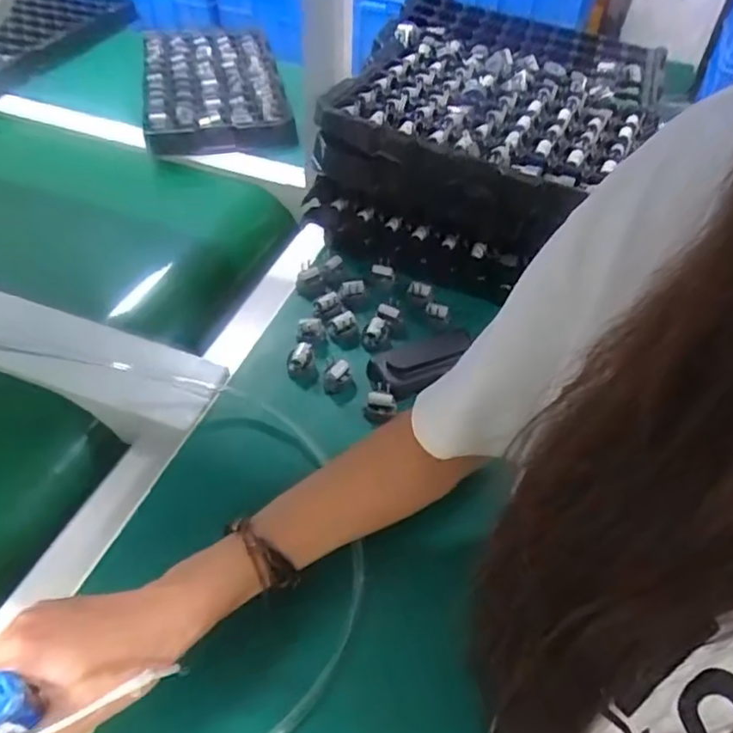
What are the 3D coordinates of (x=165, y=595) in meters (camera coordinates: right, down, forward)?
(-0.119, 0.135, 0.377)

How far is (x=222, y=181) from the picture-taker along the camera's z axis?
2.819 feet

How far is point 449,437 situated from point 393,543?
9.9 cm

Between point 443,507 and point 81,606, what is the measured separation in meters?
0.25

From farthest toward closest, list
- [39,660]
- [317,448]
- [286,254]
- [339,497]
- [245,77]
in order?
1. [245,77]
2. [286,254]
3. [317,448]
4. [339,497]
5. [39,660]

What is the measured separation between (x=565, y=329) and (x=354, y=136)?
15.35 inches

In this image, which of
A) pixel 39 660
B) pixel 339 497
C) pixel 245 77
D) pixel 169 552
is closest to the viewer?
pixel 39 660

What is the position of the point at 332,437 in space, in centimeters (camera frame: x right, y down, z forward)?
(-3.0, 6.3, 56.3)

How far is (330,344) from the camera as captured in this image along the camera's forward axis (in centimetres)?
62.6

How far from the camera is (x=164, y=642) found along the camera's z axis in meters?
0.36

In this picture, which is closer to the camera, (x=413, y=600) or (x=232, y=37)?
(x=413, y=600)

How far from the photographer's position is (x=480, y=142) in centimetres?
62.0

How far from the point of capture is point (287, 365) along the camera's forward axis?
0.60m

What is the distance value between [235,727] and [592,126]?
625mm

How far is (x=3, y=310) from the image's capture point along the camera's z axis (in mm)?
619

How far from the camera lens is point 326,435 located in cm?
56.3

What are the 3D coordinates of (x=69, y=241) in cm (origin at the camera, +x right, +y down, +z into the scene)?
(-42.7, -17.9, 91.5)

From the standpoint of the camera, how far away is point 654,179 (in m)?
0.26

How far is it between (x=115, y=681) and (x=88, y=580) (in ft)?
0.41

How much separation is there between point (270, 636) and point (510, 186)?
1.428 feet

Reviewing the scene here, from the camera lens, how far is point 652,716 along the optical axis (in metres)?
0.26

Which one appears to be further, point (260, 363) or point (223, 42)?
point (223, 42)

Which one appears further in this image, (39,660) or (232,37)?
(232,37)
